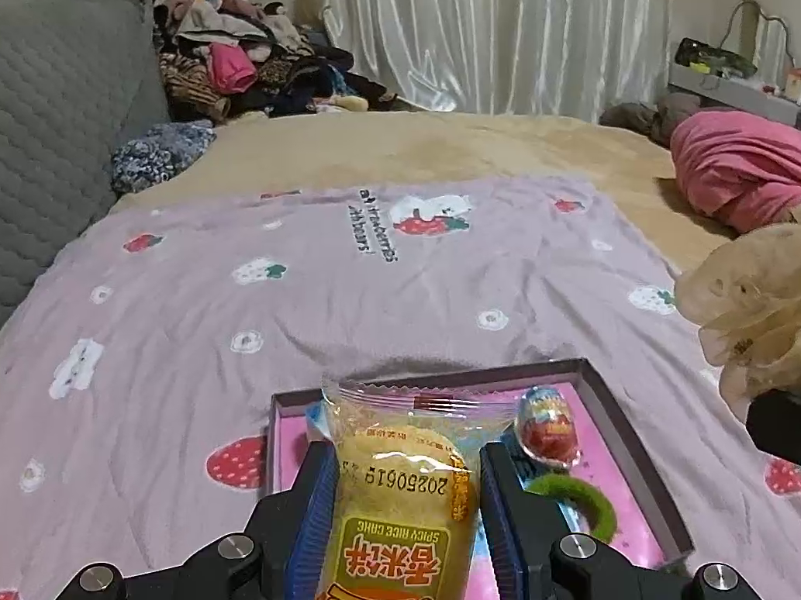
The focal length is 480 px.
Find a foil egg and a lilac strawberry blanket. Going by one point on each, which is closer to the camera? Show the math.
Foil egg: pixel (546, 426), depth ≈ 37.1 cm
Lilac strawberry blanket: pixel (172, 359), depth ≈ 47.2 cm
Compare the depths: 37.1 < 47.2
Closer to the camera: foil egg
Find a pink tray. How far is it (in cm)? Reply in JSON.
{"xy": [641, 483], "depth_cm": 35.9}
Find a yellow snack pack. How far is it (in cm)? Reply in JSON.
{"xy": [393, 564], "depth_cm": 10.3}
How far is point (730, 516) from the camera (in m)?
0.327
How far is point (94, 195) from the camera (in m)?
0.877
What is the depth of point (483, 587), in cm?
30.3
